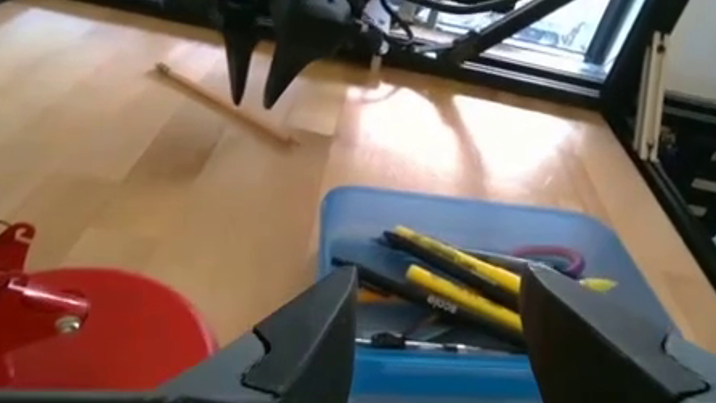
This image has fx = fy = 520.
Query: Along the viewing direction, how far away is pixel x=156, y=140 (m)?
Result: roughly 0.430 metres
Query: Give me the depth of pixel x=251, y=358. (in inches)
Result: roughly 2.6 inches
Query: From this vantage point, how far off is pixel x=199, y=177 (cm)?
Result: roughly 40.3 centimetres
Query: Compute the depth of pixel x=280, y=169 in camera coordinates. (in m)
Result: roughly 0.431 metres
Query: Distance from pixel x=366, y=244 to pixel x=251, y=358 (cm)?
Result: roughly 31.2 centimetres
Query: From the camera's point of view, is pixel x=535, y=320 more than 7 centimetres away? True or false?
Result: true
